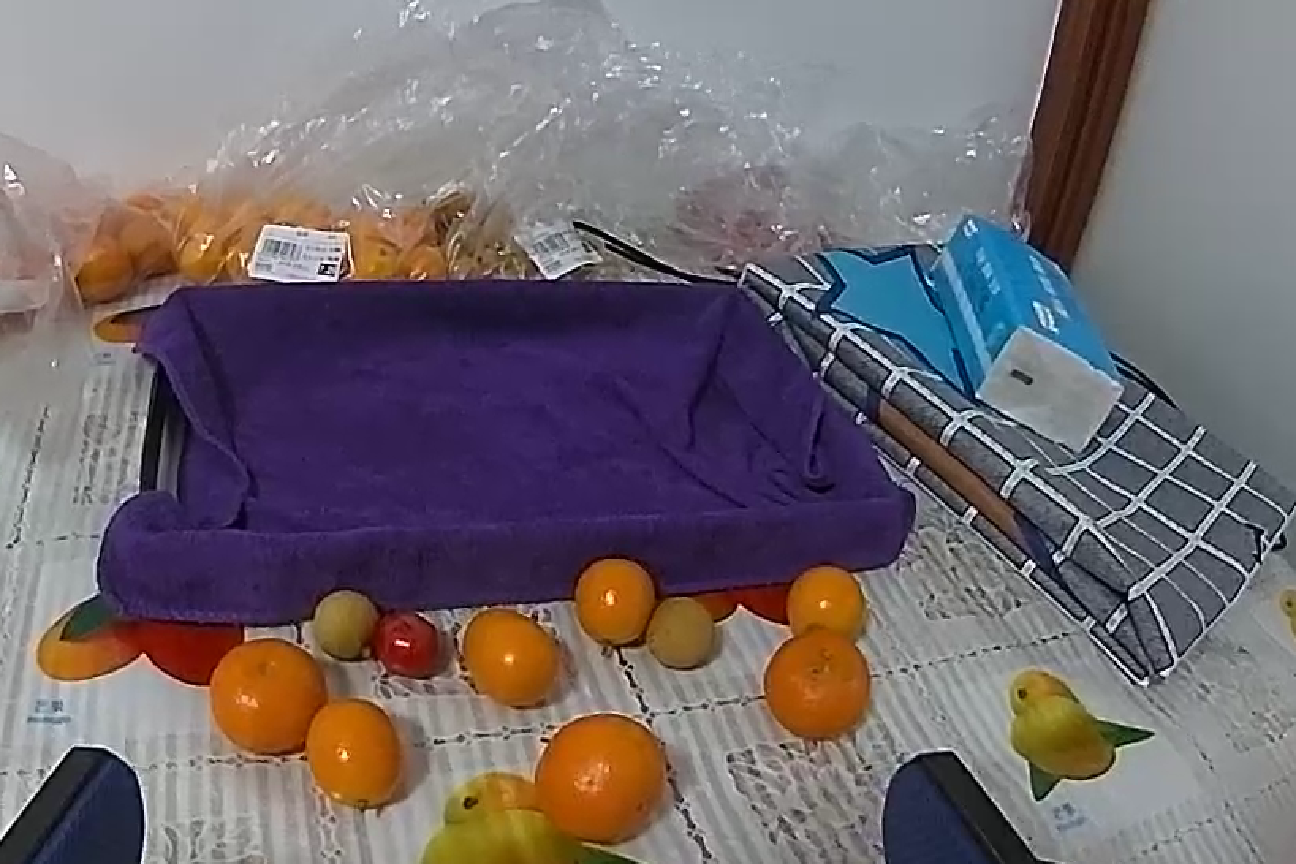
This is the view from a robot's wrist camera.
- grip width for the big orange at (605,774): 4.2 cm.
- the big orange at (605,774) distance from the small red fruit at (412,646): 9.1 cm.
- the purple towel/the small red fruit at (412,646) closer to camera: The small red fruit.
